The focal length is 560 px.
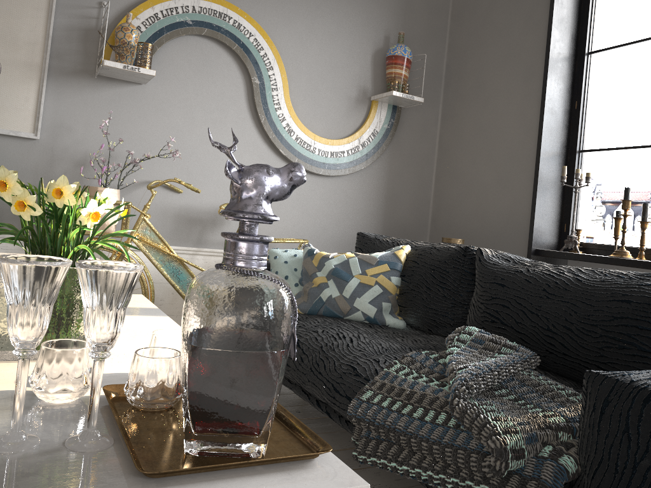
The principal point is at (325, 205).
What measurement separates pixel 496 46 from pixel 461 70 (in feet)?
1.09

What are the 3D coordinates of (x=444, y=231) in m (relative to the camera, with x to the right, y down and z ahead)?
(0.84, 0.18, 3.97)

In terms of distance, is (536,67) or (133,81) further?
(536,67)

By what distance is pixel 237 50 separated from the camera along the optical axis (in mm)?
3358

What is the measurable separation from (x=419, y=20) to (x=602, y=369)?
3043 mm

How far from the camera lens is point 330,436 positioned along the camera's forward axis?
217cm

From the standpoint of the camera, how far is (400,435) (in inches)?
54.8

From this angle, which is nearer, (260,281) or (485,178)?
(260,281)

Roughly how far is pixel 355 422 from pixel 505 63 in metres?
2.80

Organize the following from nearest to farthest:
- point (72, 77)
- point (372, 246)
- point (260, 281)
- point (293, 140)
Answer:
point (260, 281), point (372, 246), point (72, 77), point (293, 140)

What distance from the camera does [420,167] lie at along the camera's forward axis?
408cm

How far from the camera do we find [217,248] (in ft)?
11.0

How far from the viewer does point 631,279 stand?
1668 millimetres

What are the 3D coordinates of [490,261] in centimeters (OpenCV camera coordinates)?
(62, 21, 211)

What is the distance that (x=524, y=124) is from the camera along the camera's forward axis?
3.43 m

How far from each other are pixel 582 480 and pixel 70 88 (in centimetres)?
287

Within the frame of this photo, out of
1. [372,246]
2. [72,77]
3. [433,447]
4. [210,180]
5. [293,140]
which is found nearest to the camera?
[433,447]

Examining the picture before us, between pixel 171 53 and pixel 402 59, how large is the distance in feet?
4.91

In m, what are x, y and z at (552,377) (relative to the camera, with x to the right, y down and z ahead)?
(0.71, 0.53, 1.75)

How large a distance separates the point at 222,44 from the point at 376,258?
5.61ft

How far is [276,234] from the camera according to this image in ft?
11.6

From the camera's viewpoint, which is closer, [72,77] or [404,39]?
[72,77]

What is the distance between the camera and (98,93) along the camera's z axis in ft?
9.94
